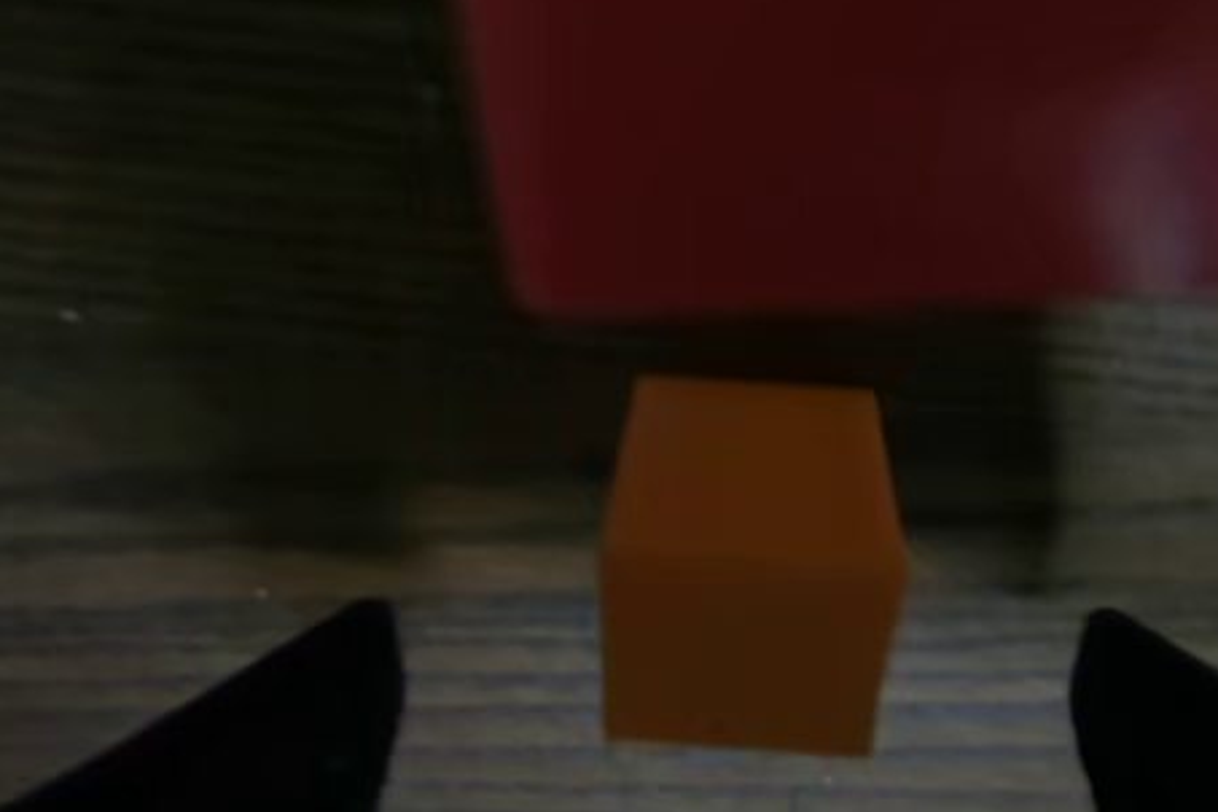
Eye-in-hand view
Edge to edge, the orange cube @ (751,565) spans 2.5 cm.
